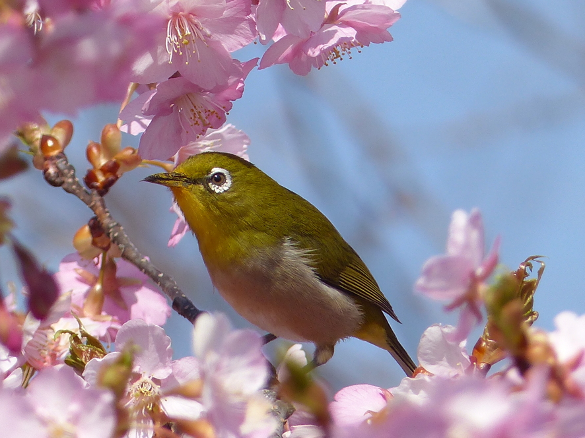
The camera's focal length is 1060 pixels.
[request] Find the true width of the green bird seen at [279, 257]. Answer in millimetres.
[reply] roughly 43mm
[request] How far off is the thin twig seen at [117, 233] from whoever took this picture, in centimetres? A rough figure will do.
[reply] roughly 27cm
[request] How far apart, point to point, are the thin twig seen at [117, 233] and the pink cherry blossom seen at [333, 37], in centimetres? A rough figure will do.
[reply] roughly 7cm
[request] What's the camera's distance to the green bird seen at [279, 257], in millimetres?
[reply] roughly 349mm
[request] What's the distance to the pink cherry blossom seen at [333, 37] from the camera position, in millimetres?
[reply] roughly 251mm
